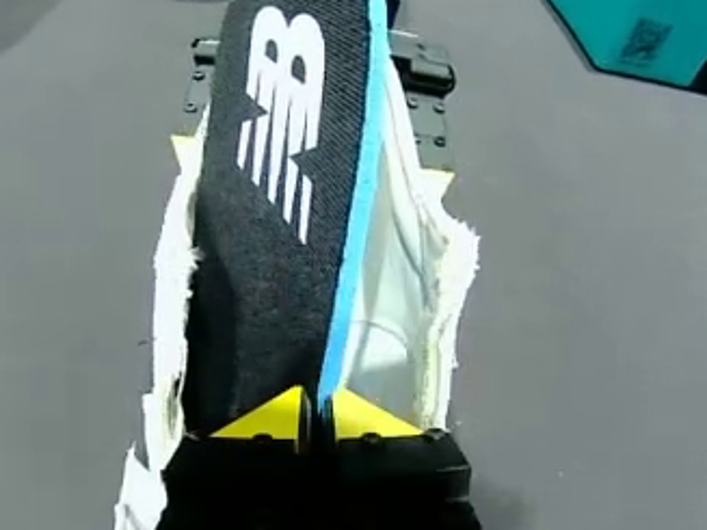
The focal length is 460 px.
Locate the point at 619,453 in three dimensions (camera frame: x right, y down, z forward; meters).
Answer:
(0.135, 0.097, 0.189)

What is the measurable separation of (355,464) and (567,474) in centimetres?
15.5

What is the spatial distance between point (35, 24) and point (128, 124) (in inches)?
7.43

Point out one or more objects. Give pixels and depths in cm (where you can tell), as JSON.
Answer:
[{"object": "shoe", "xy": [416, 247]}, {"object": "insole", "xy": [275, 204], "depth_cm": 12.5}]

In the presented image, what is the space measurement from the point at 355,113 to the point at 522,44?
0.292 meters

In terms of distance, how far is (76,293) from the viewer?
19.7 centimetres

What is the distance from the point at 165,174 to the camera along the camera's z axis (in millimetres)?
232

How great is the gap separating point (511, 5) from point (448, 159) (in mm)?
257

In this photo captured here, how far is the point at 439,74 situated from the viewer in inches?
8.24

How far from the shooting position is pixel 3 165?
22.2cm

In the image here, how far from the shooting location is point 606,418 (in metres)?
0.197

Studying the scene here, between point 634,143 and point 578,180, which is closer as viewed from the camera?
point 578,180

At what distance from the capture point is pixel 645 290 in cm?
23.2

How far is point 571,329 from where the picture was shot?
21.7 cm

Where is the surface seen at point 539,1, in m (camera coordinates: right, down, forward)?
(0.186, -0.248, 0.364)

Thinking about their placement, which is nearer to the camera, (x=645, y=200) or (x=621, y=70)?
(x=645, y=200)

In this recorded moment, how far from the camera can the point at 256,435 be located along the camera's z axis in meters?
0.090

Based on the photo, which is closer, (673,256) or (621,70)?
(673,256)
